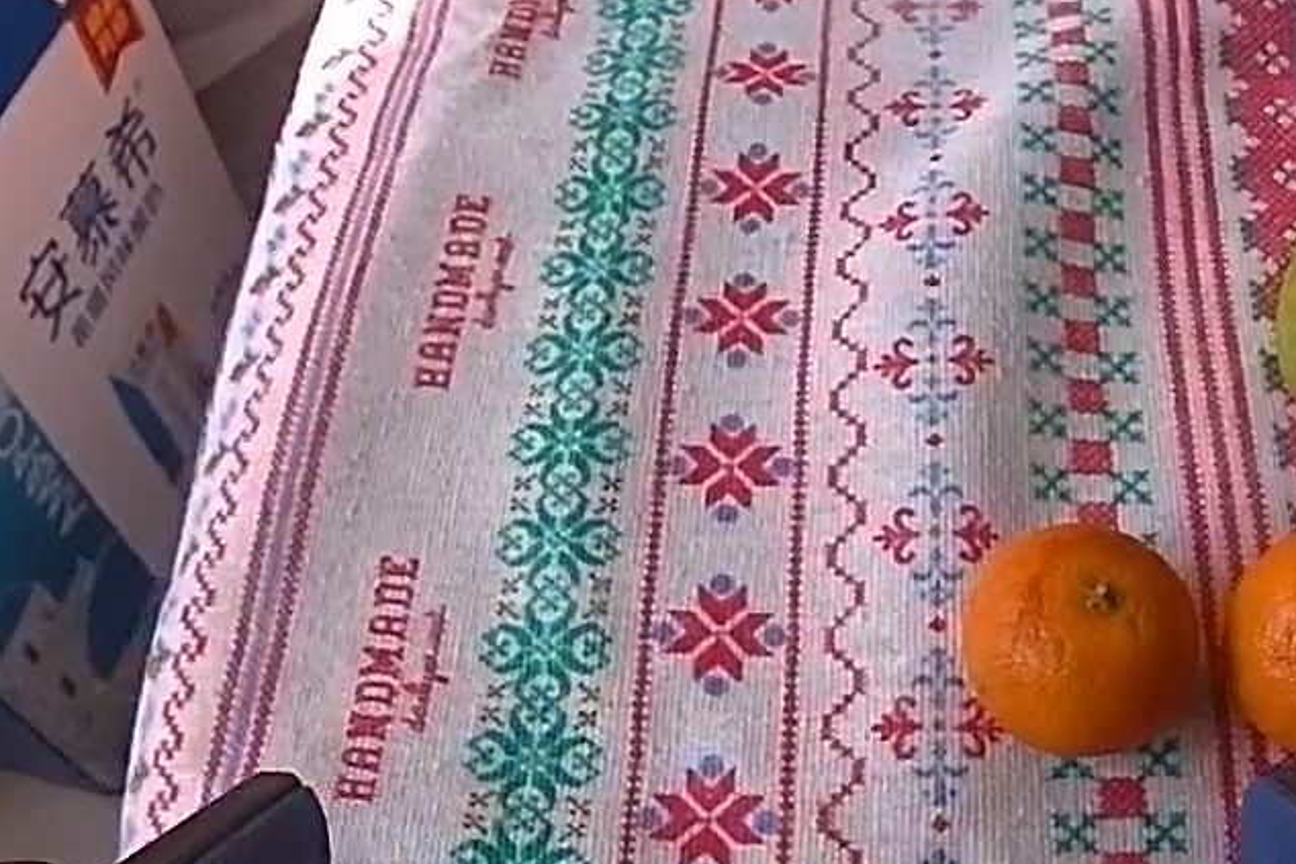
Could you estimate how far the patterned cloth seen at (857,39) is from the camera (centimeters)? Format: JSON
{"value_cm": 28.8}

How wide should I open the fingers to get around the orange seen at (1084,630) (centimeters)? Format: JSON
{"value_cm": 3.2}

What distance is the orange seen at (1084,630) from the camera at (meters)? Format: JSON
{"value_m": 0.191}

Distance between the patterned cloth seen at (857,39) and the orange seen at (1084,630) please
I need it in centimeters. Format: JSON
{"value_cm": 14.1}

